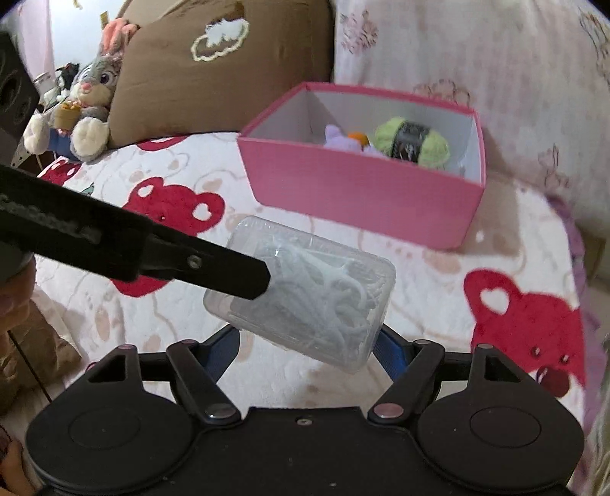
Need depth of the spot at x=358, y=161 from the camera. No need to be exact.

11 inches.

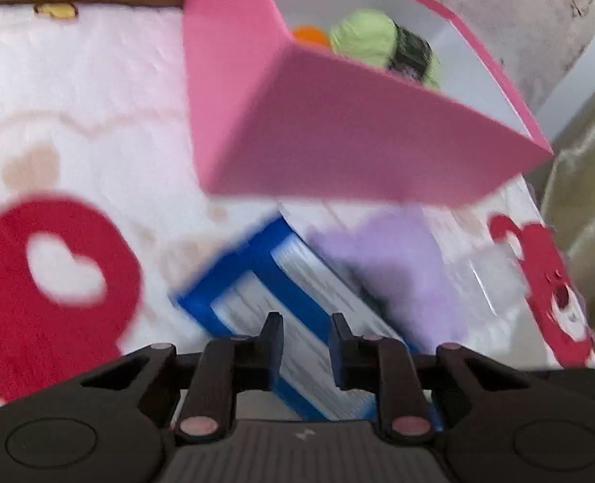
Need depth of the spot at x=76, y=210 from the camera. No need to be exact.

6 inches.

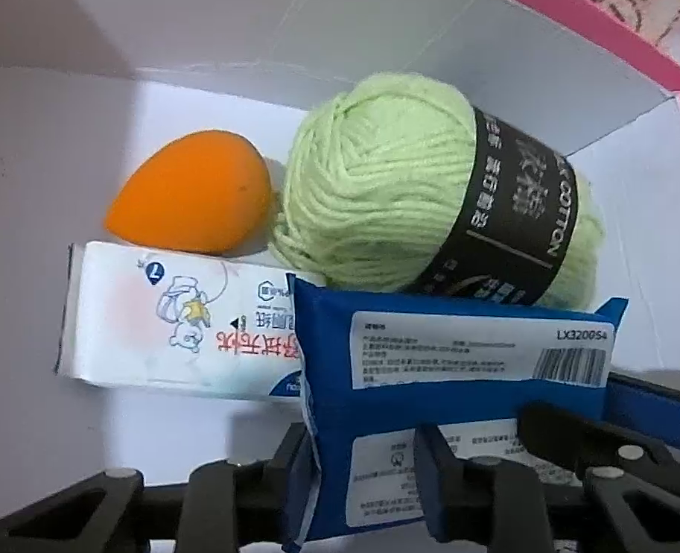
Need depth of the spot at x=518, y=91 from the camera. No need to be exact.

8 inches.

